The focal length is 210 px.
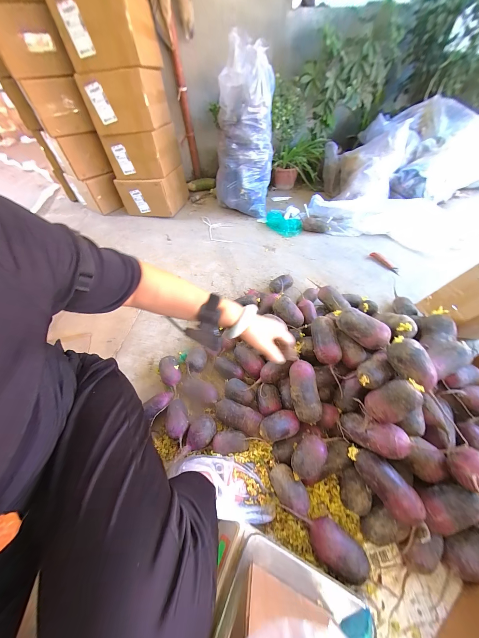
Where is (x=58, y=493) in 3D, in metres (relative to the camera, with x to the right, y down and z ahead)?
(-0.183, 0.177, 0.214)

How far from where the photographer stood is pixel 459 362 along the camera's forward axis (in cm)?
47.9

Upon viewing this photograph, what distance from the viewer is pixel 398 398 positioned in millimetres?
421

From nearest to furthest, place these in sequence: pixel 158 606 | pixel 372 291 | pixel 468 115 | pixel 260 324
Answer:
pixel 158 606 → pixel 260 324 → pixel 372 291 → pixel 468 115

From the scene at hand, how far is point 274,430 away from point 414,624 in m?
0.402

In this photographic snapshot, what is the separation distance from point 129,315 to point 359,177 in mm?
1383

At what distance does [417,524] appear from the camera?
1.333 feet

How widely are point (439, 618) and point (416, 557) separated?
0.094 meters

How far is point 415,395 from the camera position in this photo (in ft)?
1.353

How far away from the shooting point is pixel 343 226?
3.738 feet

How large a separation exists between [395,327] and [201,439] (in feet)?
1.931

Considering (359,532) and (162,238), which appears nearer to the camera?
(359,532)

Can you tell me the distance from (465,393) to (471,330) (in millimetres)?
316

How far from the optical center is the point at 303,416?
0.515 metres

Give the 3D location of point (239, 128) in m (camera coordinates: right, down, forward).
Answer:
(-0.001, -0.947, 1.053)

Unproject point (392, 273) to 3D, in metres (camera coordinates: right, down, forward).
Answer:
(0.668, -0.198, 0.927)

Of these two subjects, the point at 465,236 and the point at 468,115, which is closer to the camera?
the point at 465,236

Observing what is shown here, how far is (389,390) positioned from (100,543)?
19.76 inches

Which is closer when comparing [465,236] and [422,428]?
[422,428]

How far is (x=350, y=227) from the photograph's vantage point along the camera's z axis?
112.9cm

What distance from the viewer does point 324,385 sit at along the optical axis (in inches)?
23.05

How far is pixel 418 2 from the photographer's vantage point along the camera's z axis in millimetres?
1022

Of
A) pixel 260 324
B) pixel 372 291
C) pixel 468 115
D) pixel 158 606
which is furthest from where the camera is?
pixel 468 115
